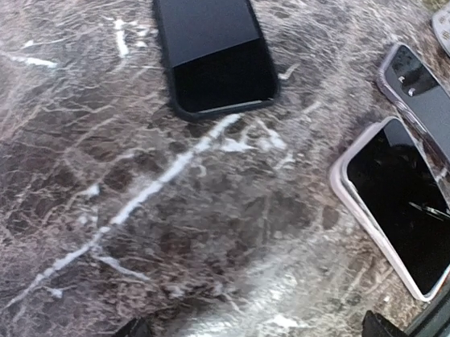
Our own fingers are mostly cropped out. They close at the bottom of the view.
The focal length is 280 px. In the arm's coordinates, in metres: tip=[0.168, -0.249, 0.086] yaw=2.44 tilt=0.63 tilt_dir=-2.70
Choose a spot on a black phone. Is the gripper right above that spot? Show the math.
Black phone: at (217, 59)
Where the gripper would land: (221, 291)
Error right in the picture ≈ -0.006 m
Error up in the picture ≈ 0.152 m
Picture right, in the arm's axes = (cos(yaw), sin(yaw)) = (cos(2.44), sin(2.44)) = (-0.764, 0.645)
Picture up, in the arm's axes = (-sin(yaw), cos(yaw)) = (-0.645, -0.764)
Move = error right × picture right + error up × picture up = -0.006 × (-0.764, 0.645) + 0.152 × (-0.645, -0.764) = (-0.093, -0.120) m
Target = tip + move = (0.168, -0.249) + (-0.093, -0.120) = (0.075, -0.369) m
Length of the move = √((-0.093)² + (-0.120)²) = 0.152 m
Lined up (within 0.02 m)? 0.152 ≥ 0.02, so no
